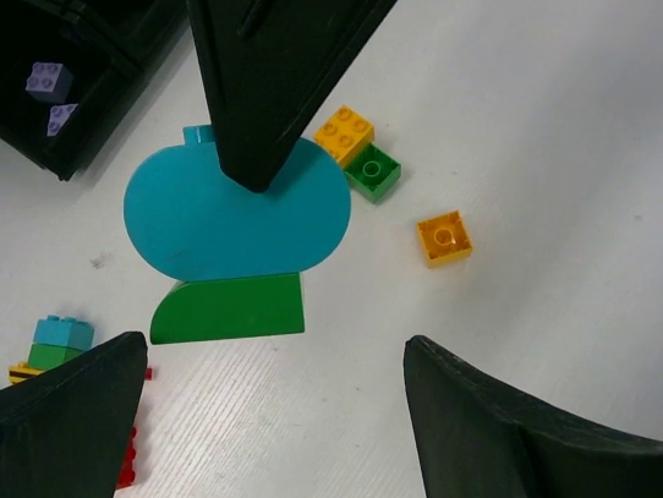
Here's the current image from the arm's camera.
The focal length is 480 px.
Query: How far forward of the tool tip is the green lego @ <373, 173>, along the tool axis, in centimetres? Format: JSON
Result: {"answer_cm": 22.7}
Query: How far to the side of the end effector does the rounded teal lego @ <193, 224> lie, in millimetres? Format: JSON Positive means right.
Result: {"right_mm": -21}
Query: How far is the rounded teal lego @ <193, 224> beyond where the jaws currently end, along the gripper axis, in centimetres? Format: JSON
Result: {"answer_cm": 1.5}
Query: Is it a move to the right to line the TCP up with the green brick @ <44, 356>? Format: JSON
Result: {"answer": false}
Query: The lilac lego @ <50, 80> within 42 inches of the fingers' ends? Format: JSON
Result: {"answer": true}
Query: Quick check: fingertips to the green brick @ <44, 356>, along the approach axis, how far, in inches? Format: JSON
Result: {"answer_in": 4.4}
